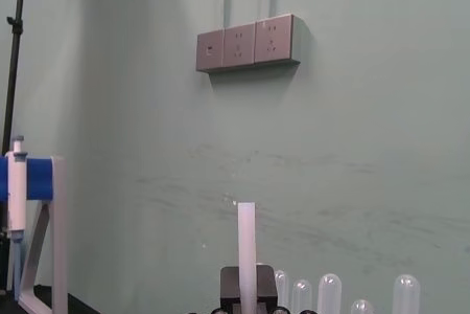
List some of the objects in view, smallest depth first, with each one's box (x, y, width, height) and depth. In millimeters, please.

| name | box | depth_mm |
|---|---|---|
| clear test tube | [275, 270, 14, 38] | 306 |
| wall power socket | [196, 14, 107, 59] | 822 |

